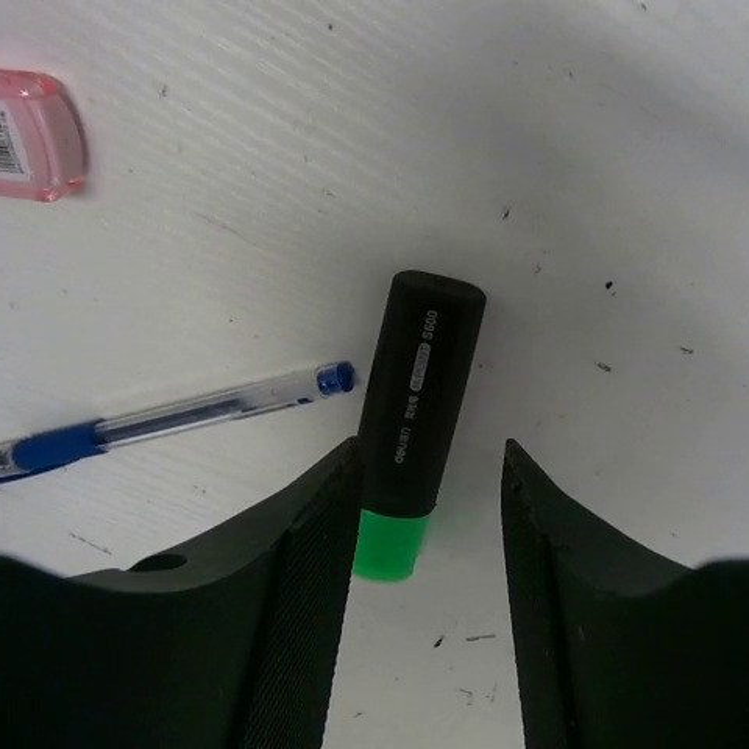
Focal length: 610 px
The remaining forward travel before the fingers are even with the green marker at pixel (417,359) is 2.3 centimetres.
